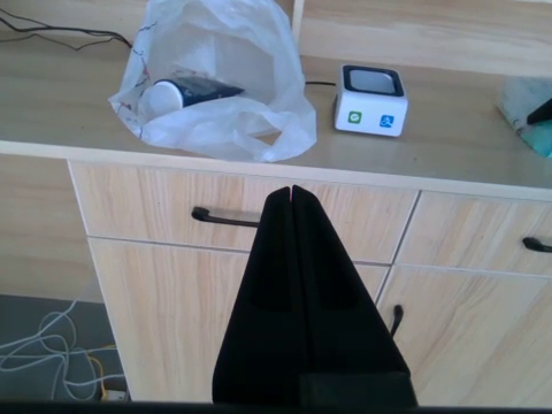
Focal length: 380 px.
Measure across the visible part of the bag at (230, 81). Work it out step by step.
Actual size: about 24.3 cm
Edge pixels: (122, 81), (304, 81)
Size in the image = 304 - 122 = 182 px
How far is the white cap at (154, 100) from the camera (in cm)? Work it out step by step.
Actual size: about 5.6 cm
Edge pixels: (139, 106), (179, 91)
Size in the image = sqrt((179 - 139)^2 + (106 - 91)^2) = 43 px
Depth = focal length * actual size / size in the image = 380 * 5.6 / 43 = 49.5 cm
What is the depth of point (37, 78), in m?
0.63
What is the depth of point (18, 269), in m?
1.32
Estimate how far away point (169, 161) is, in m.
0.46
